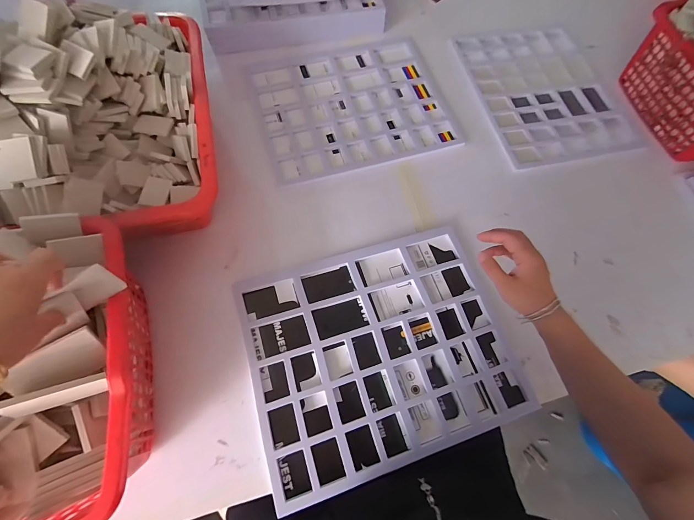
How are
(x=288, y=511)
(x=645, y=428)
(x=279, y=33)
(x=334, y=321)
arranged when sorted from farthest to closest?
(x=279, y=33) > (x=334, y=321) > (x=288, y=511) > (x=645, y=428)

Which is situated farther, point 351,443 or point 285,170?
point 285,170

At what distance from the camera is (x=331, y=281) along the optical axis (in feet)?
1.933

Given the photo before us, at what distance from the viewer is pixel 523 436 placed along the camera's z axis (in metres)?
1.154

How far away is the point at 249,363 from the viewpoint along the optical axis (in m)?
0.513

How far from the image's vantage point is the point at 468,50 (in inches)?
31.87

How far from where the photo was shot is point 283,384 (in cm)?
51.0

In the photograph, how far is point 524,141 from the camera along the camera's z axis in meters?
0.741

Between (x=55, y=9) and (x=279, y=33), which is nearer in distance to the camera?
(x=55, y=9)

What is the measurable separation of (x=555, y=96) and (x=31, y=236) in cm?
102.0

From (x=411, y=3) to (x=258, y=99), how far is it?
48.5 cm

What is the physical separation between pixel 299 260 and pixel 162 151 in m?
0.308

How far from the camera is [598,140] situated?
743 mm

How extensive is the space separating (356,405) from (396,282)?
0.218 meters

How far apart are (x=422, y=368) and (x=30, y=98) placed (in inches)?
26.47

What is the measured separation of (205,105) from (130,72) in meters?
0.117

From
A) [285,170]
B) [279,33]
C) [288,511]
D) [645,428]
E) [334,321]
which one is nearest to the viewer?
[645,428]

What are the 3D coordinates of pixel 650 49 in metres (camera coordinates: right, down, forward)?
(0.665, -0.461, 0.708)

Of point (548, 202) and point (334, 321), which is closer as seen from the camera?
point (334, 321)

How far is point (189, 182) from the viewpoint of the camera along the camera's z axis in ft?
1.793

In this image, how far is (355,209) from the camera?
64.5 cm

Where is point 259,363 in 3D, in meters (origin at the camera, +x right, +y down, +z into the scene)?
(-0.139, 0.166, 0.516)

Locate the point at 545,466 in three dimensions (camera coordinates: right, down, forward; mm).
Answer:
(683, 711, 1115)
